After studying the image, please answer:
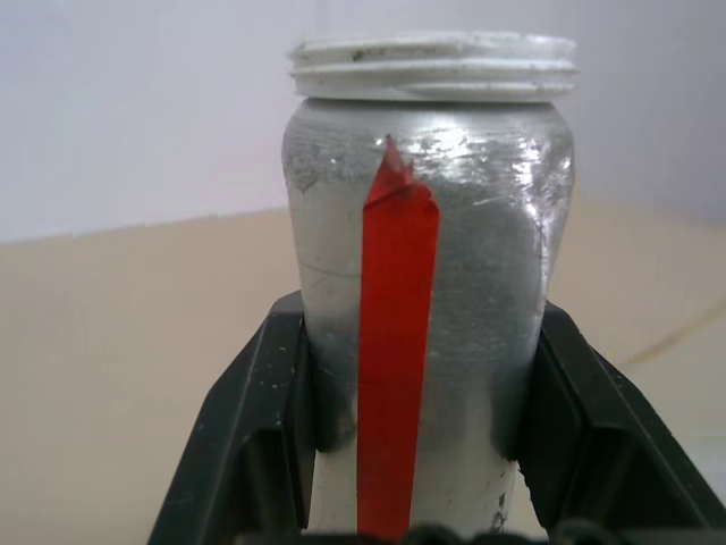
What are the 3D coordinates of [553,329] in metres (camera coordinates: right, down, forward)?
(0.031, 0.009, 0.073)

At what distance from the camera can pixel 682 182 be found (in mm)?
828

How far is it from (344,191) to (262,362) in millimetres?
28

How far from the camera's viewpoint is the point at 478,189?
57 mm

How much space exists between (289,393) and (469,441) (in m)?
0.029

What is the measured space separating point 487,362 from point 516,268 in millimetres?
14

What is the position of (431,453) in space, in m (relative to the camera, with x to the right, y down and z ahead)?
(0.010, 0.028, 0.069)

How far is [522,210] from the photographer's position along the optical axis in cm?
5.9

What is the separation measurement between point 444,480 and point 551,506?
1.6 cm

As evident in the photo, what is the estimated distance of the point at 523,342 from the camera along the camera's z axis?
0.066 meters

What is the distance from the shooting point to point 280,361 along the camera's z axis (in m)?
0.066

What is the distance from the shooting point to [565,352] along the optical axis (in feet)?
0.224

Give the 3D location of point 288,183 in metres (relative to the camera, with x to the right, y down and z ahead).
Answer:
(-0.011, -0.013, 0.067)

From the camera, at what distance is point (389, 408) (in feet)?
0.212

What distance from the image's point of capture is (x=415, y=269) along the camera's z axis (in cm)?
5.8

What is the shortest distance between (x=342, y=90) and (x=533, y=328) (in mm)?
44

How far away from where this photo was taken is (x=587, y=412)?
0.194ft

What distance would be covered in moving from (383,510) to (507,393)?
28mm
